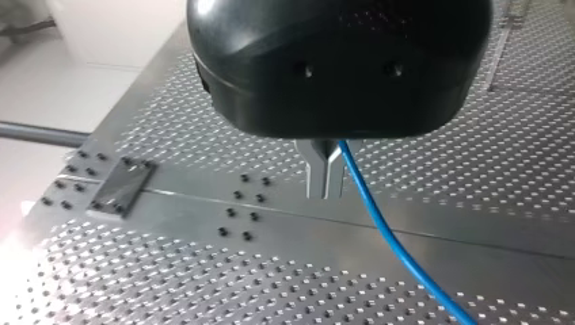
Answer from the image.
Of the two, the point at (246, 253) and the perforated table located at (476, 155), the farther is the perforated table located at (476, 155).
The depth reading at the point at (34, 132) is 67.5 cm.
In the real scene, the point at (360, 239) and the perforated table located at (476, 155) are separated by 22.3 cm, point to point.
